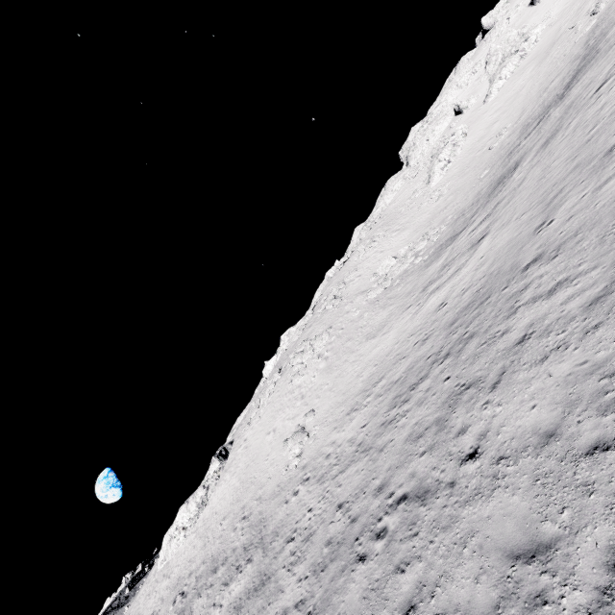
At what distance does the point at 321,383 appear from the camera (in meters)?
29.4

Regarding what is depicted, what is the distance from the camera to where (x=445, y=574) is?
6957mm

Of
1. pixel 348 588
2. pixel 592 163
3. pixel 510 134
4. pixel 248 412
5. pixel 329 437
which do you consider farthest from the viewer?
pixel 248 412

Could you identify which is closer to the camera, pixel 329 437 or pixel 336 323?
pixel 329 437

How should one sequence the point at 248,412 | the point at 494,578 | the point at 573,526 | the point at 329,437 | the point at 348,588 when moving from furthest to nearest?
the point at 248,412 → the point at 329,437 → the point at 348,588 → the point at 494,578 → the point at 573,526

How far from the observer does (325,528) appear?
45.1 ft

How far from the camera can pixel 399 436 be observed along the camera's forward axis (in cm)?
1327

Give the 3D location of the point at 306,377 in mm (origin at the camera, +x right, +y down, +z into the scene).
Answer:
(-157, 7569, 33406)

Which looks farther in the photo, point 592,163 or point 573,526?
point 592,163

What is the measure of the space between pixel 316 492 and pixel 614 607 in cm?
1501

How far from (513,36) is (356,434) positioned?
218ft

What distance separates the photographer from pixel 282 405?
3441 cm

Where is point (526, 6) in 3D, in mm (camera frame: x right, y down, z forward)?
(36080, -49719, 50750)

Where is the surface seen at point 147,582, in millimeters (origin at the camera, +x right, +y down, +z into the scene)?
(-21203, 36484, 40750)

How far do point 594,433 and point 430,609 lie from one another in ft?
16.7

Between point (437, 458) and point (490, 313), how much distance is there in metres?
6.59

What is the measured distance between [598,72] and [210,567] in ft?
149

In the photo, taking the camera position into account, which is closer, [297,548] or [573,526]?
[573,526]

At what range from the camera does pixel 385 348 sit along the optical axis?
23.3 m

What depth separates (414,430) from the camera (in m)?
12.5

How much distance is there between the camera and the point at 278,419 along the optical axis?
32.8m

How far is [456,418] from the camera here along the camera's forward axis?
10.4 m

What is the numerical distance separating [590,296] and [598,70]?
24.3 metres
